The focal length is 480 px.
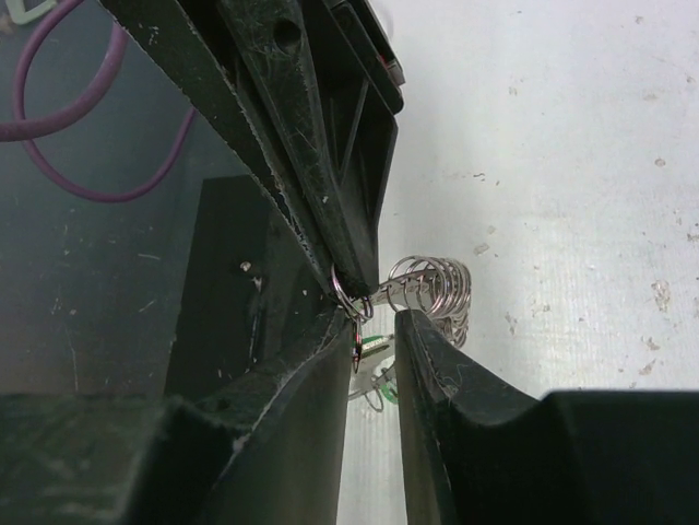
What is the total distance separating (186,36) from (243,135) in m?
0.032

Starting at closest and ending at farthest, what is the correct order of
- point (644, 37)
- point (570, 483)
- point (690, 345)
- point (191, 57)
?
1. point (570, 483)
2. point (191, 57)
3. point (690, 345)
4. point (644, 37)

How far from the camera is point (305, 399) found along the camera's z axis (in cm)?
8.8

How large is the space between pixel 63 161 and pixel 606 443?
0.585 m

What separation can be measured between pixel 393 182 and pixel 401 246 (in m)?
0.058

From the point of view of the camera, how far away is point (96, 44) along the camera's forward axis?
56.4 cm

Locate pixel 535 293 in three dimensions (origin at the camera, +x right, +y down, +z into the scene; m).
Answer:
(0.131, 0.022, 0.324)

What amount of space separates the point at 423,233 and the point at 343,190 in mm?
223

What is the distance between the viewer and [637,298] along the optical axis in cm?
30.4

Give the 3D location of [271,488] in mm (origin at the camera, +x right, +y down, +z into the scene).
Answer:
(-10, 30, 63)

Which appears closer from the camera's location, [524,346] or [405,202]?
[524,346]

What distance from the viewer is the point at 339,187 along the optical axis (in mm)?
148

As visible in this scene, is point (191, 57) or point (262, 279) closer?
point (191, 57)

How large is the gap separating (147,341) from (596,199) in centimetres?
37.1

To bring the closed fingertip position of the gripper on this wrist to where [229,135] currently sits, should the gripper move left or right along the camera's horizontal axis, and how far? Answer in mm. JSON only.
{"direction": "left", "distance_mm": 44}

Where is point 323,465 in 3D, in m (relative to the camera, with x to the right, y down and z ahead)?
(-0.006, 0.047, 0.111)

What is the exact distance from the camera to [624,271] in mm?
311

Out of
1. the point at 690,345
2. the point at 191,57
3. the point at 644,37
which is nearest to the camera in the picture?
the point at 191,57

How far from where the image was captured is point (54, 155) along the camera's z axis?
20.40 inches

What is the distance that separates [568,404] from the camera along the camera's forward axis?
0.033m

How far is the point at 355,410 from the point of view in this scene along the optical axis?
33.4 centimetres

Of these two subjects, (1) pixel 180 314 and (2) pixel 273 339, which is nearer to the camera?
(2) pixel 273 339

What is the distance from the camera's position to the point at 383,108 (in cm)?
18.6

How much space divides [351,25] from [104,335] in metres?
0.359

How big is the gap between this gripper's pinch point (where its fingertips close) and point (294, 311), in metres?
0.230

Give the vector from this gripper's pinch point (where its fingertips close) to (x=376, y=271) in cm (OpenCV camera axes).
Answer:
(0.2, -1.5, 0.8)

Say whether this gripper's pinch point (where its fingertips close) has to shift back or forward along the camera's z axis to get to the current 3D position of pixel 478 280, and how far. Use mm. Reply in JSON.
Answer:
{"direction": "forward", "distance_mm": 190}
